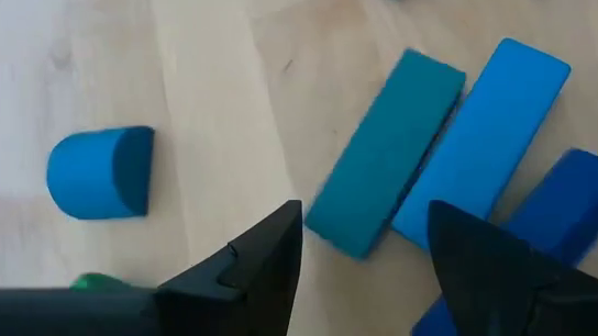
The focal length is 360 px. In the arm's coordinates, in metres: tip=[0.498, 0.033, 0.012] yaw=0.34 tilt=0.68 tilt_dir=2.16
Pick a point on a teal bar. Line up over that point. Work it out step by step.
Teal bar: at (383, 172)
Spot straight below the gripper: (370, 223)
Gap right in the image ≈ 0.004 m
Gap up in the image ≈ 0.015 m
Image right, in the arm's axes = (cos(yaw), sin(yaw)) = (cos(0.34), sin(0.34)) = (0.943, 0.333)
Image up, in the arm's axes = (-sin(yaw), cos(yaw)) = (-0.333, 0.943)
Move = gap right * image right + gap up * image up = 0.004 * (0.943, 0.333) + 0.015 * (-0.333, 0.943) = (-0.001, 0.015) m
Goal = tip + move = (0.498, 0.033) + (-0.001, 0.015) = (0.497, 0.048) m
Distance to move = sqrt((-0.001)^2 + 0.015^2) = 0.015 m
Lined up before the move (within 0.02 m)? 0.015 < 0.02, so yes
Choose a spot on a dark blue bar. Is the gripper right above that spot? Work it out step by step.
Dark blue bar: at (553, 205)
Spot straight below the gripper: (370, 223)
Gap right in the image ≈ 0.053 m
Gap up in the image ≈ 0.003 m
Image right, in the arm's axes = (cos(yaw), sin(yaw)) = (cos(0.34), sin(0.34)) = (0.943, 0.333)
Image up, in the arm's axes = (-sin(yaw), cos(yaw)) = (-0.333, 0.943)
Move = gap right * image right + gap up * image up = 0.053 * (0.943, 0.333) + 0.003 * (-0.333, 0.943) = (0.049, 0.020) m
Goal = tip + move = (0.498, 0.033) + (0.049, 0.020) = (0.547, 0.053) m
Distance to move = sqrt(0.049^2 + 0.020^2) = 0.053 m
Lined up (within 0.02 m)? 0.053 >= 0.02, so no
